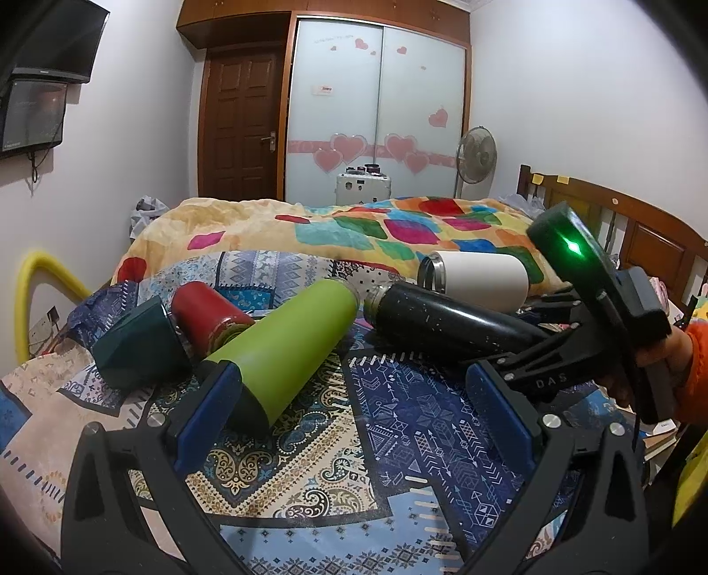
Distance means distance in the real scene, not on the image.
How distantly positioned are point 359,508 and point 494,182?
213.8 cm

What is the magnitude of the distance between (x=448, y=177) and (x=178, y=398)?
240.6 centimetres

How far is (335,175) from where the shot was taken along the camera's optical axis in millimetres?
2003

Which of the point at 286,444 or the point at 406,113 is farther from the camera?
the point at 406,113

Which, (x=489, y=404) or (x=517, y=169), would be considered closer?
(x=489, y=404)

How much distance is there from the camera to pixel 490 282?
295 millimetres

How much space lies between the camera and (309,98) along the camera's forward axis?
1.691m

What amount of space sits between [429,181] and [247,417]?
230.8cm

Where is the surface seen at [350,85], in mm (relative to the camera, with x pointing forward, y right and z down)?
(1687, -34, -1541)

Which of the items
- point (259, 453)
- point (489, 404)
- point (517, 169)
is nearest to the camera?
point (489, 404)

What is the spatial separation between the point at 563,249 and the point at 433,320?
5.21 inches

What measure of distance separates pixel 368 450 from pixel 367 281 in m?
0.412

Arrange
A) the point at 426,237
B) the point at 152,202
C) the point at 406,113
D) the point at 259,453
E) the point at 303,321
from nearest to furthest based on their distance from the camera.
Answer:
the point at 259,453 → the point at 303,321 → the point at 426,237 → the point at 152,202 → the point at 406,113

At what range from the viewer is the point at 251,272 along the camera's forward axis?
1.584 ft

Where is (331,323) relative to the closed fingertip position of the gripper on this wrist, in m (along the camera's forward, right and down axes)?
(0.107, -0.020, -0.001)

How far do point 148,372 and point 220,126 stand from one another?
2749mm

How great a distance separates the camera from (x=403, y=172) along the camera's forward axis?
6.772 ft

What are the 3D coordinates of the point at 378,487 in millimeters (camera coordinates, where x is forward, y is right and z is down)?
(136, 15, 127)

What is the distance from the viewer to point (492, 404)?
8.6 centimetres

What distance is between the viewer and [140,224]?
1225 mm

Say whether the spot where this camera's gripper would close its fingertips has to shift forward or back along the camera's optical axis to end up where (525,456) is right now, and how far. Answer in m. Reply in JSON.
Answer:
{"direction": "back", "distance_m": 0.072}

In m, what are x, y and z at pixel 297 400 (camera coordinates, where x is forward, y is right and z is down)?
(0.203, -0.047, 0.094)

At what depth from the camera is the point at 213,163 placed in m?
2.244

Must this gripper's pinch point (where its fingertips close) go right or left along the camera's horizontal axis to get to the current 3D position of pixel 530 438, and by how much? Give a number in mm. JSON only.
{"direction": "right", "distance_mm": 54}

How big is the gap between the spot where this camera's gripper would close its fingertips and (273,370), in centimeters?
6.6

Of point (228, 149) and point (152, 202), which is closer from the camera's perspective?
point (152, 202)

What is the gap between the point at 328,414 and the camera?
0.193m
